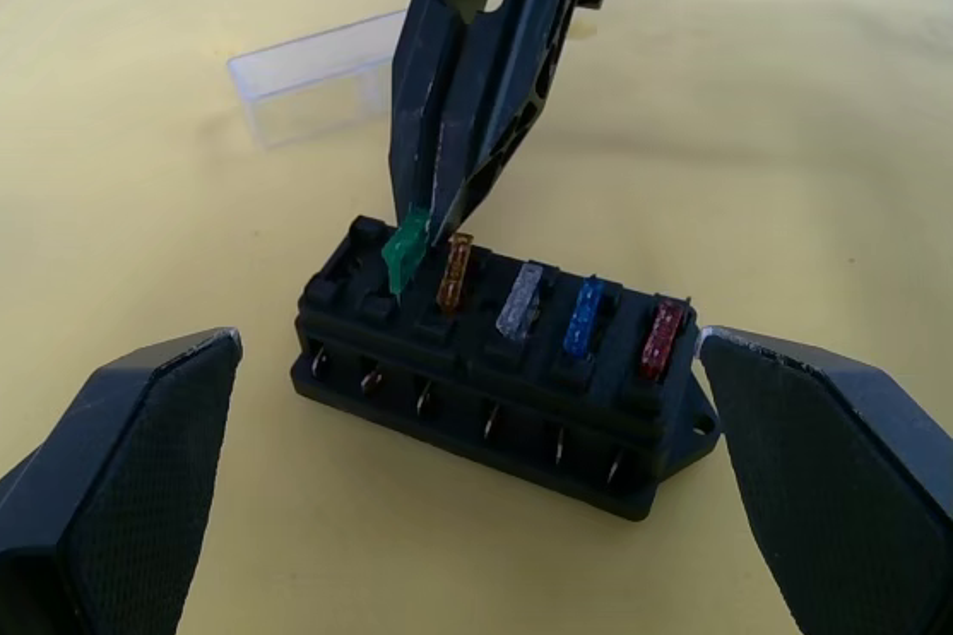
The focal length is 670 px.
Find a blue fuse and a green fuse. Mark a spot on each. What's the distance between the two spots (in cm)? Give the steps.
Blue fuse: pixel (579, 336), depth ~ 15.0 cm
Green fuse: pixel (402, 254), depth ~ 16.5 cm
Gap in the image plane ~ 4.4 cm
Depth gap = 16.5 - 15.0 = 1.5 cm
Distance = sqrt(gap in the image plane**2 + depth gap**2) = sqrt(4.4**2 + 1.5**2) = 4.6 cm
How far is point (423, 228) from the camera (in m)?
0.17
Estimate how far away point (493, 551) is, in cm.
15.1
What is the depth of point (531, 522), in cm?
15.5
